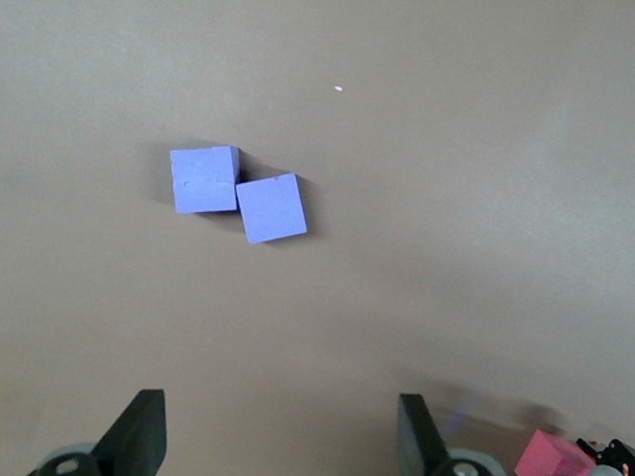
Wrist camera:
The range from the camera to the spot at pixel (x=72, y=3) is 51.3 centimetres.
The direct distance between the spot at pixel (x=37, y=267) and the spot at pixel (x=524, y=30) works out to 58.7 centimetres.
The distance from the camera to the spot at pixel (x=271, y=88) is 53.6 centimetres.
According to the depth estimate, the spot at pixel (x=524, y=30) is 54.0 centimetres from the camera.
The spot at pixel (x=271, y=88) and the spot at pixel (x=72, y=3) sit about 22.0 centimetres from each other.
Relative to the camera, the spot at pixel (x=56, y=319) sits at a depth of 56.2 centimetres.
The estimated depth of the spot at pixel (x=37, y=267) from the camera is 55.2 centimetres.
